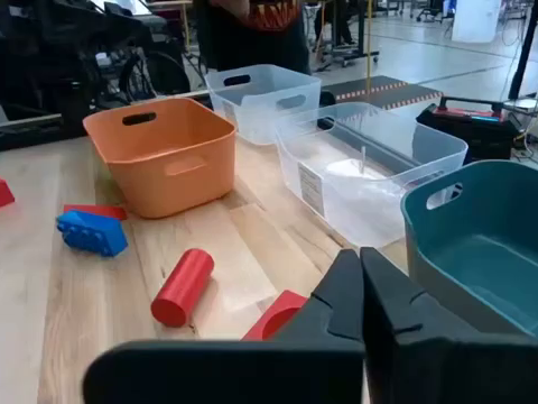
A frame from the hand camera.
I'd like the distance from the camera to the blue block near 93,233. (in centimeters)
34.1cm
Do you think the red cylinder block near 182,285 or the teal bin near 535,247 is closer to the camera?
The red cylinder block
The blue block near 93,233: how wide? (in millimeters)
35mm
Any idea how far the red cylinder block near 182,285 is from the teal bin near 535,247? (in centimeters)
30.6cm
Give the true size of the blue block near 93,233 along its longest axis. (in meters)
0.069m
